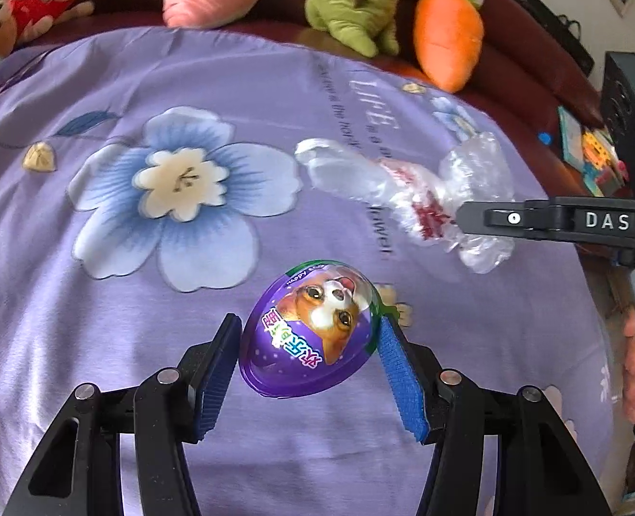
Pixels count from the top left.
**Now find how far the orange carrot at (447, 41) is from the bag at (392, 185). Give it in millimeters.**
779

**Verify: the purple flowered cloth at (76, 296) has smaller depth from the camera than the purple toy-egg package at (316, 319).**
nope

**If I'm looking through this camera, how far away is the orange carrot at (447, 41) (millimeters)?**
596

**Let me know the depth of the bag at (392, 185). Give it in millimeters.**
162

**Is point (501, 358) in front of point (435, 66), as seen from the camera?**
yep

